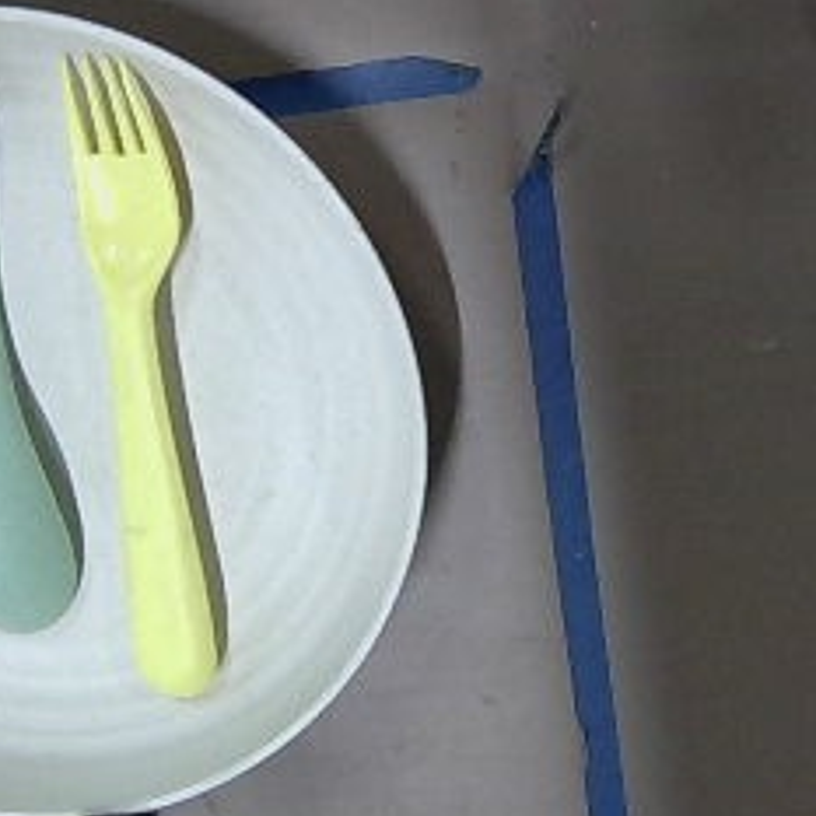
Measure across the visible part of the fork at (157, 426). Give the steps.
True size ~ 15.9 cm
Edge pixels: (111, 59), (192, 695)
Size in pixels = sqrt((192 - 111)**2 + (695 - 59)**2) = 641 px
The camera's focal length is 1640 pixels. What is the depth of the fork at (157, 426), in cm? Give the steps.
Distance = focal length * true size / size in pixels = 1640 * 15.9 / 641 = 40.7 cm
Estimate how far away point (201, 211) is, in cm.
38.7
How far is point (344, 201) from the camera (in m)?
0.39
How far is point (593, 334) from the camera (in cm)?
39.6
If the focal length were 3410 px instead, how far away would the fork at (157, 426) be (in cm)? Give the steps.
Distance = focal length * true size / size in pixels = 3410 * 15.9 / 641 = 84.6 cm
